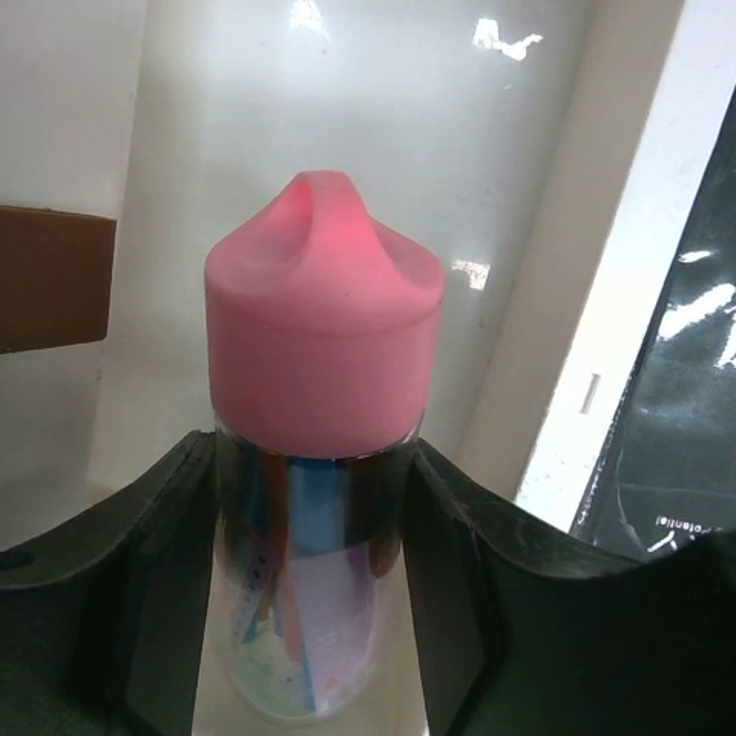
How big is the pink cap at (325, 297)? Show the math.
Actual size ≈ 4.9 cm
Endpoints: (325, 172), (325, 456)
Apparent size = 456 - 172 = 284 px
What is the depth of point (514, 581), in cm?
6.8
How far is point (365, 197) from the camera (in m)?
0.194
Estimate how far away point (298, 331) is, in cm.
9.5
